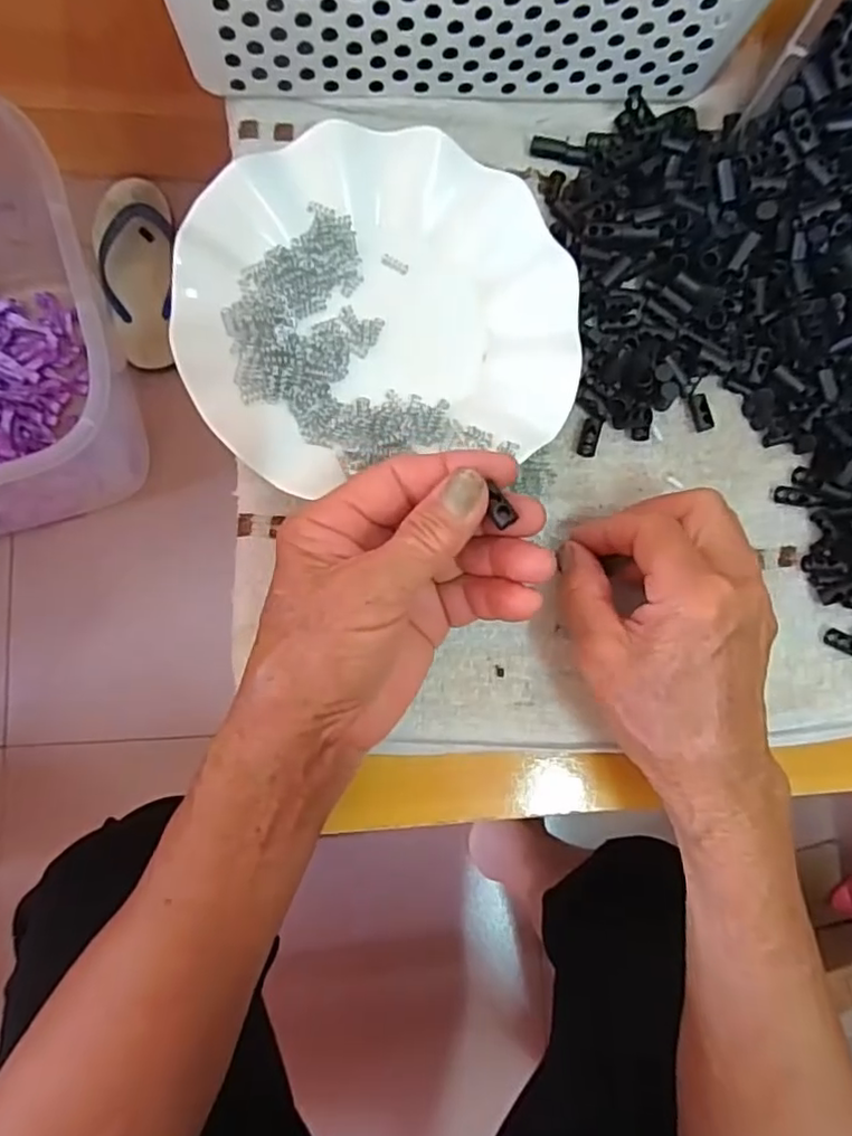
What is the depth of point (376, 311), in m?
0.309
